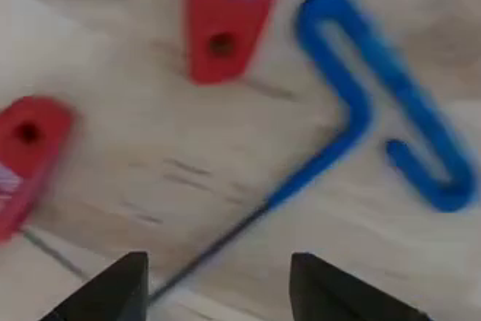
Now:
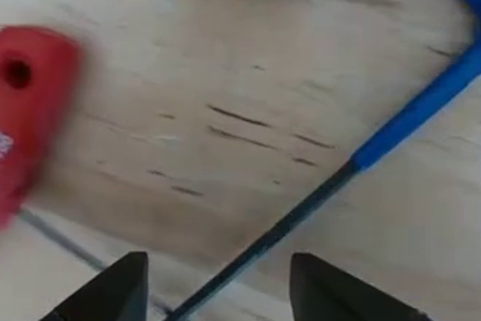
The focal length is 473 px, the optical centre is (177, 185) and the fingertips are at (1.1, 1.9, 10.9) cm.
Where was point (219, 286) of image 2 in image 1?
[169, 290]
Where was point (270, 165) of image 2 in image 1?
[209, 203]
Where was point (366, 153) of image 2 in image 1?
[278, 197]
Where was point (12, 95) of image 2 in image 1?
[23, 147]
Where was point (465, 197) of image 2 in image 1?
[345, 230]
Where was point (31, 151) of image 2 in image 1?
[34, 187]
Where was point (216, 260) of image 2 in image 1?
[167, 270]
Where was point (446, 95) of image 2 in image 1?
[331, 160]
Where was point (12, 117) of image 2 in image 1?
[22, 163]
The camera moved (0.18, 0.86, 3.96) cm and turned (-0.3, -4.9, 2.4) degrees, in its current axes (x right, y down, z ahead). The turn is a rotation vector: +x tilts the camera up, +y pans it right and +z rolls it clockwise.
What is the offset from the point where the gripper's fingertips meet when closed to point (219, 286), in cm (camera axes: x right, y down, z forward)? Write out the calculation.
In image 1: (169, 290)
Lens distortion: small
Without the rotation = (169, 290) rotated by (0.3, 4.9, -2.4) degrees = (214, 287)
Shift in x = 214 - 219 = -5 px, too small to triangulate
Estimated depth ≈ 11.8 cm
Right of the camera = (x - centre x) · depth / focal length = (219 - 177) · 11.8 / 473 = 1.0 cm
Down from the camera = (y - centre y) · depth / focal length = (286 - 185) · 11.8 / 473 = 2.5 cm
Offset = (right, down, depth) - fingertips = (1.0, 2.5, 11.8) - (1.1, 1.9, 10.9) = (-0.1, 0.6, 0.9) cm
If I closed now, would that point be between the fingertips? maybe
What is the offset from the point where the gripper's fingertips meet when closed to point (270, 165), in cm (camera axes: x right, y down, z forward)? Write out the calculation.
In image 1: (209, 203)
Lens distortion: small
Without the rotation = (209, 203) rotated by (0.3, 4.9, -2.4) degrees = (251, 198)
Shift in y = 198 - 165 = 33 px
Pixels from centre = 198 - 185 = 13 px
Depth = (focal length · move down - pixels from centre · move ahead) / shift = (473 · 0.86 - 13 · 3.96) / 33 = (406.78 - 51.48) / 33 = 355.3 / 33 = 10.8 cm
Right of the camera = (x - centre x) · depth / focal length = (270 - 177) · 10.8 / 473 = 2.1 cm
Down from the camera = (y - centre y) · depth / focal length = (165 - 185) · 10.8 / 473 = -0.5 cm
Offset = (right, down, depth) - fingertips = (2.1, -0.5, 10.8) - (1.1, 1.9, 10.9) = (1.0, -2.4, -0.1) cm
If I closed now, would that point be between the fingertips? no
